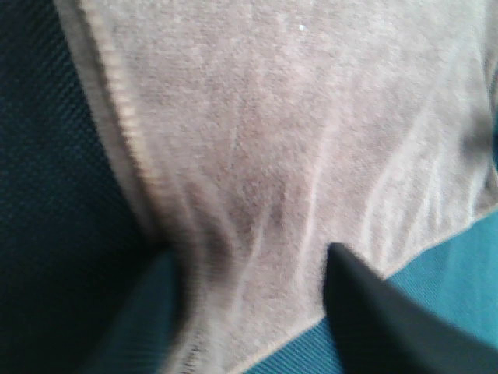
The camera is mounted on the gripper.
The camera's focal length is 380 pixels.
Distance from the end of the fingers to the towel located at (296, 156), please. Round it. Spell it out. five centimetres
